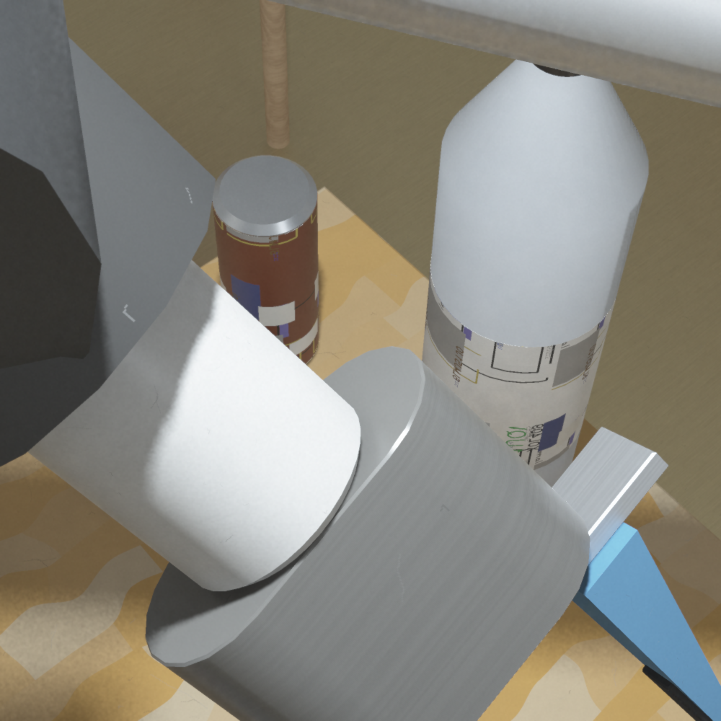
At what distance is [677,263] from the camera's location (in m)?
1.719

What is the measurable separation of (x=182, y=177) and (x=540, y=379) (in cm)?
44.6

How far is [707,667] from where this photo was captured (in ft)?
1.184

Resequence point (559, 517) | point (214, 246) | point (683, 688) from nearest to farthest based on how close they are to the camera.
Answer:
point (559, 517) → point (683, 688) → point (214, 246)

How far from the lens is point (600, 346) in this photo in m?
0.708

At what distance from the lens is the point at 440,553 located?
30.5cm

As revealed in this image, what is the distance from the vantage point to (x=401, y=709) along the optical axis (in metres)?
0.310

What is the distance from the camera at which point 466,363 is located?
0.695m

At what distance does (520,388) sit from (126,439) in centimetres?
44.3

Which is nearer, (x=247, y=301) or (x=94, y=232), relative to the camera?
(x=94, y=232)

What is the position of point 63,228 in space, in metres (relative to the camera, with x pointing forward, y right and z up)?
(0.218, -0.043, 0.019)

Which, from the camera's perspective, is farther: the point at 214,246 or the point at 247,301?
the point at 214,246

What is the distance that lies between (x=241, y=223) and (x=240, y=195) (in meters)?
0.017

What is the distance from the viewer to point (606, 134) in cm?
59.2

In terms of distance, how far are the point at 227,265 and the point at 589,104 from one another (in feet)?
0.822

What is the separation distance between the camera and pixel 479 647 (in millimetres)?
314

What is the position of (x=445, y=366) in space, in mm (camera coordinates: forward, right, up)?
(714, 41, -3)
